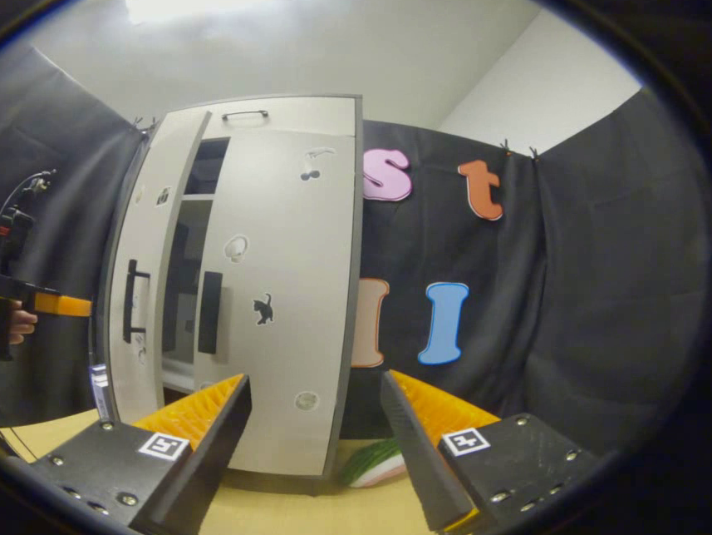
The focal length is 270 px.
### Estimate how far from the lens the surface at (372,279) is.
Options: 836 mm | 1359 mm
836 mm

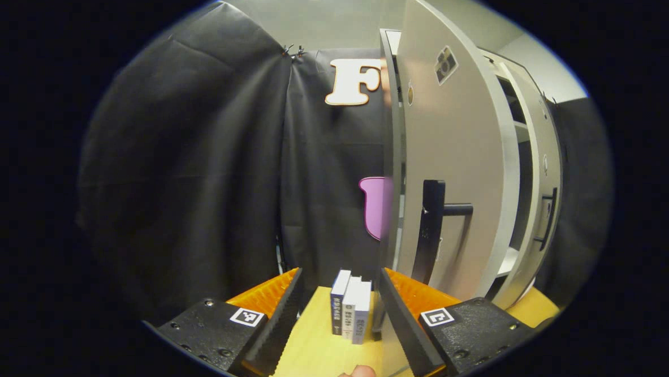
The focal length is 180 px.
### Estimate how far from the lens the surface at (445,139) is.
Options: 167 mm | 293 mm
167 mm

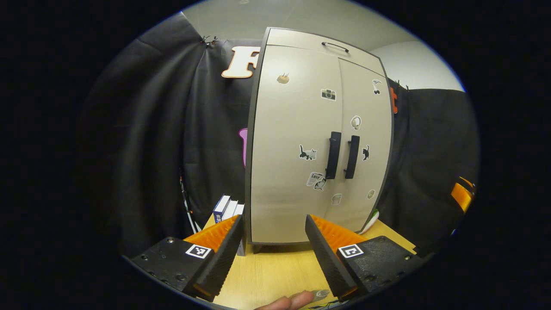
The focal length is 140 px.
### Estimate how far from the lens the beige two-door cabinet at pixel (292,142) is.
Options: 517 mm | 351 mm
351 mm

